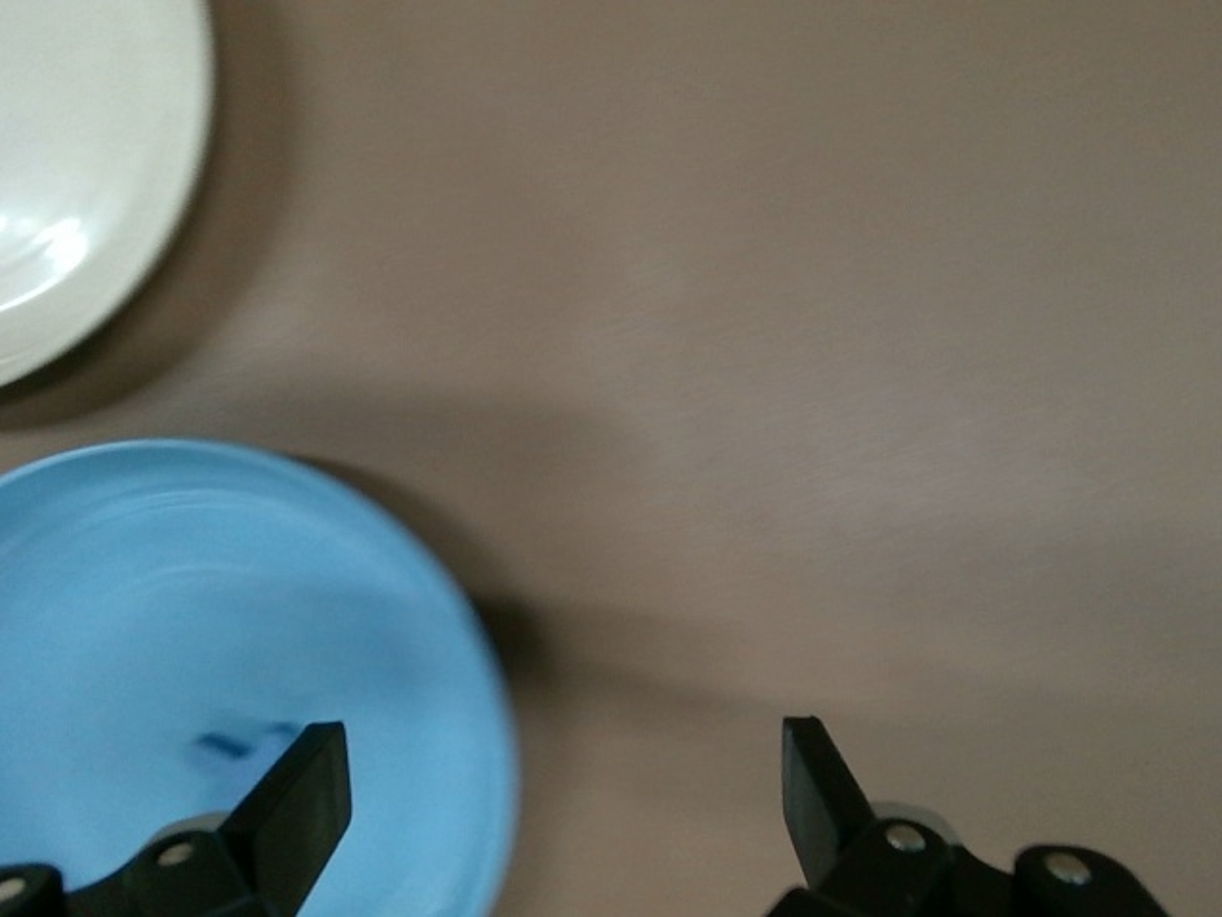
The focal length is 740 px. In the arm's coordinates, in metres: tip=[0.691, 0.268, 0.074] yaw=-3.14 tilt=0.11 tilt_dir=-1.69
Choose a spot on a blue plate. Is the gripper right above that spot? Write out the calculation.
Blue plate: pixel (205, 600)
Where the gripper would land: (576, 643)
Error right in the picture ≈ -0.117 m
Error up in the picture ≈ 0.016 m
Picture right, in the arm's axes = (cos(yaw), sin(yaw)) = (cos(-3.14), sin(-3.14)) = (-1.000, -0.002)
Picture up, in the arm's axes = (-sin(yaw), cos(yaw)) = (0.002, -1.000)
Move = error right × picture right + error up × picture up = -0.117 × (-1.000, -0.002) + 0.016 × (0.002, -1.000) = (0.117, -0.016) m
New position = tip + move = (0.691, 0.268) + (0.117, -0.016) = (0.808, 0.252) m
Length of the move = √(0.117² + (-0.016)²) = 0.118 m
Lined up (within 0.02 m)? 0.118 ≥ 0.02, so no
